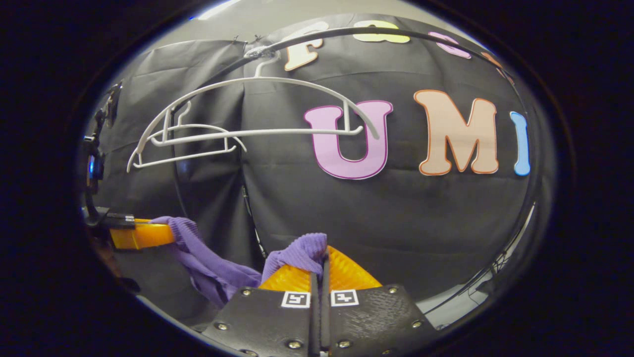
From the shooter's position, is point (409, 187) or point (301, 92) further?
point (301, 92)

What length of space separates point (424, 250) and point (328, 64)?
845 mm

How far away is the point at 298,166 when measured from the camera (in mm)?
579

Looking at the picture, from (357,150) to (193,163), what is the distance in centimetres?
68.6

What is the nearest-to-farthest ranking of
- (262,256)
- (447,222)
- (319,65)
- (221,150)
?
1. (447,222)
2. (319,65)
3. (221,150)
4. (262,256)

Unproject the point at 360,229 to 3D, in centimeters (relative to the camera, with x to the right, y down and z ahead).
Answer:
(14.7, 18.9, 52.1)

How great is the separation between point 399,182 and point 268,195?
20.52 inches

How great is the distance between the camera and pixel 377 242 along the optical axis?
1.635 feet

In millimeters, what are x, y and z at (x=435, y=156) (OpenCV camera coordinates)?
(337, -83, 363)

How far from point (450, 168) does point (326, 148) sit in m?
0.418

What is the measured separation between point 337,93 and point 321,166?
357mm

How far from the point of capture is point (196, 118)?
49.2 centimetres

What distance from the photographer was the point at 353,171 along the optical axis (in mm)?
499

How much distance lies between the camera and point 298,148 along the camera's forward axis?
561 mm

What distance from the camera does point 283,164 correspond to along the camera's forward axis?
60.2 centimetres

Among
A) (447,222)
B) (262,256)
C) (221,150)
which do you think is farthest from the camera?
(262,256)

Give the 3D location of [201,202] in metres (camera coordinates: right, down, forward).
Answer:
(-0.554, 0.109, 0.597)

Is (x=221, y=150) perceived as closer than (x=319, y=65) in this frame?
No

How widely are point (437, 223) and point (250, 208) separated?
2.579 feet

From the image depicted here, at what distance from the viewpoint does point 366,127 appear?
43.7 cm

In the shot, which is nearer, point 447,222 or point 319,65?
point 447,222

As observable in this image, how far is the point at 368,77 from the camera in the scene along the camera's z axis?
38.3cm

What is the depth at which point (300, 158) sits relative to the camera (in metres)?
0.569
